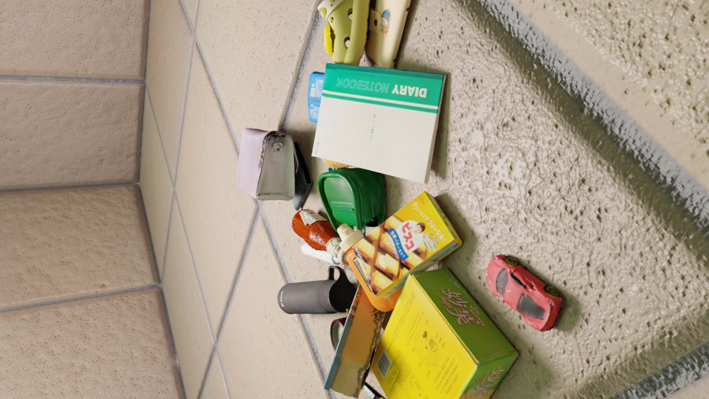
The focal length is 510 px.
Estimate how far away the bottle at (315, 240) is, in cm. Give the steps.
Endpoints: (309, 209), (333, 264)
Physical size ≈ 11.4 cm
Size in pixels = sqrt((333 - 309)^2 + (264 - 209)^2) = 60 px
Distance = focal length * physical size / size in pixels = 510 * 11.4 / 60 = 96.9 cm
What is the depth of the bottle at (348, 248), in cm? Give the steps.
Endpoints: (338, 227), (394, 307)
Physical size ≈ 15.1 cm
Size in pixels = sqrt((394 - 338)^2 + (307 - 227)^2) = 98 px
Distance = focal length * physical size / size in pixels = 510 * 15.1 / 98 = 78.6 cm
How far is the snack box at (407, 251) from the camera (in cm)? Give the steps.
Endpoints: (361, 275), (445, 216)
Physical size ≈ 14.4 cm
Size in pixels = sqrt((445 - 361)^2 + (275 - 216)^2) = 103 px
Distance = focal length * physical size / size in pixels = 510 * 14.4 / 103 = 71.3 cm
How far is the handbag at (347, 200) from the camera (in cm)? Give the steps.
Endpoints: (318, 194), (385, 194)
Physical size ≈ 11.3 cm
Size in pixels = 385 - 318 = 67 px
Distance = focal length * physical size / size in pixels = 510 * 11.3 / 67 = 86.0 cm
